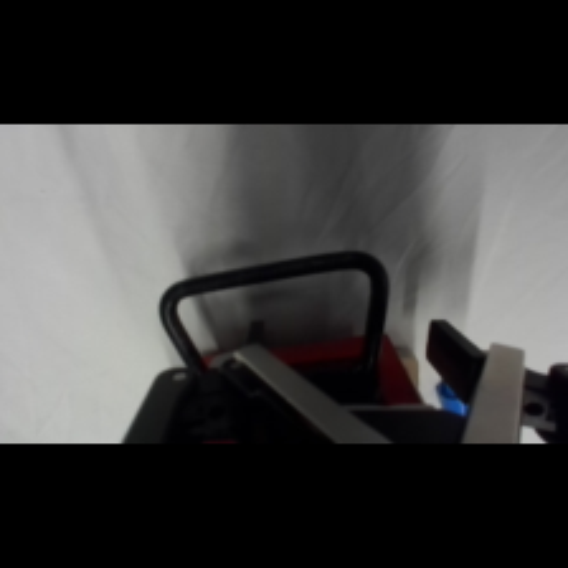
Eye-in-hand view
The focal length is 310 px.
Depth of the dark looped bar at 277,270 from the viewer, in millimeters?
The dark looped bar at 277,270 sits about 145 millimeters away.

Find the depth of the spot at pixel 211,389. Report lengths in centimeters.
It's about 10.3 centimeters away.

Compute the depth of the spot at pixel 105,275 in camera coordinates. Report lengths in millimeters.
Around 178 millimeters.

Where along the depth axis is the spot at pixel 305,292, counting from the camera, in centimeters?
The spot at pixel 305,292 sits about 18.0 centimeters away.

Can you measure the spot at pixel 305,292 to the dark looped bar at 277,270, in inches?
Straight line: 1.6 inches.

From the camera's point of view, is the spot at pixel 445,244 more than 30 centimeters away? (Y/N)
N

